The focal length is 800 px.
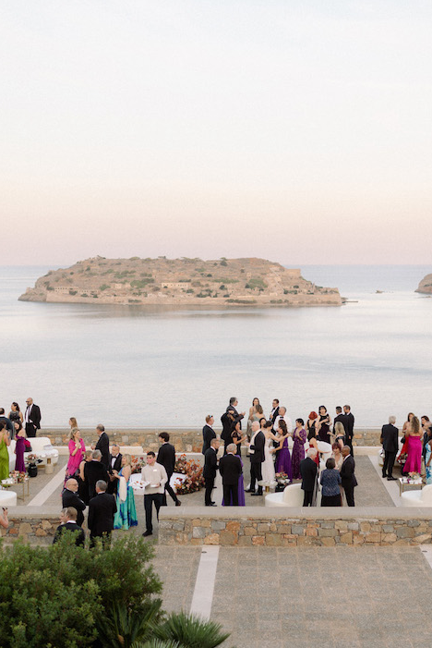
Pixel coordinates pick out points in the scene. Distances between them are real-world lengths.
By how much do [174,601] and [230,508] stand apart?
224 centimetres

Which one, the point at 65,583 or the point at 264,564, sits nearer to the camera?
the point at 65,583

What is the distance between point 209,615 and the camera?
8901mm

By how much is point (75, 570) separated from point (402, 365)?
7414 centimetres

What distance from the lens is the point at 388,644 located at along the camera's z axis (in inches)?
319

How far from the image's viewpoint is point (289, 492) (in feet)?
43.6

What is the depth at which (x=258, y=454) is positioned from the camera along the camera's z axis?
14.9 m

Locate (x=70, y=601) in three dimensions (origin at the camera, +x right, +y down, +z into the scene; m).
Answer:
(-1.03, 1.96, 5.78)

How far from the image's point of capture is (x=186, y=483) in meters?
15.0

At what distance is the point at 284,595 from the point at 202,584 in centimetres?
103

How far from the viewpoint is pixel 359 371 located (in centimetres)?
7370

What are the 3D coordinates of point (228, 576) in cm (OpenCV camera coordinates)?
(16, 315, 1014)

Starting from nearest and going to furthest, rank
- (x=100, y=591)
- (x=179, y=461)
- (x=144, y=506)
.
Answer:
1. (x=100, y=591)
2. (x=144, y=506)
3. (x=179, y=461)

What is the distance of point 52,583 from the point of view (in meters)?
5.96

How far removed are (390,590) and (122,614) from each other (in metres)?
4.62

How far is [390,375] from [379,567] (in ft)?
201

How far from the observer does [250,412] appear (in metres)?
18.2

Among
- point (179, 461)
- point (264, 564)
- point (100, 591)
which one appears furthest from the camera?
point (179, 461)

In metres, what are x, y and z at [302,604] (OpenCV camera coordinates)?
(0.98, 3.18, 9.21)

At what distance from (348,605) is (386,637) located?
886mm

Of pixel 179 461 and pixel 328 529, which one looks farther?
pixel 179 461

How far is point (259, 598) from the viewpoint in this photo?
9400 millimetres

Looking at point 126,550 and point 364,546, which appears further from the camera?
point 364,546
